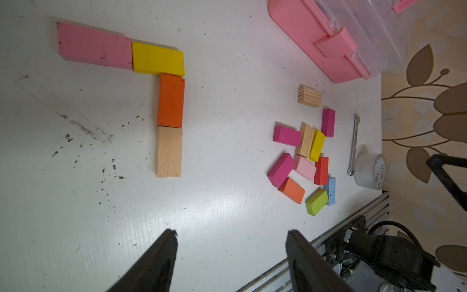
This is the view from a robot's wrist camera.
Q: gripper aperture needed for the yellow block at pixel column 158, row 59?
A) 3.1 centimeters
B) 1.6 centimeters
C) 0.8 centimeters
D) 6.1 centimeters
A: A
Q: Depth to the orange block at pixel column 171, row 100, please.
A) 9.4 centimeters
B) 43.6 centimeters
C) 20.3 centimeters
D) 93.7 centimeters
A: C
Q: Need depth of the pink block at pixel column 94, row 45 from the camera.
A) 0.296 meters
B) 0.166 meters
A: B
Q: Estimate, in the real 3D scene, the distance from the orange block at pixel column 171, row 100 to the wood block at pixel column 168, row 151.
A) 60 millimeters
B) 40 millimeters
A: A
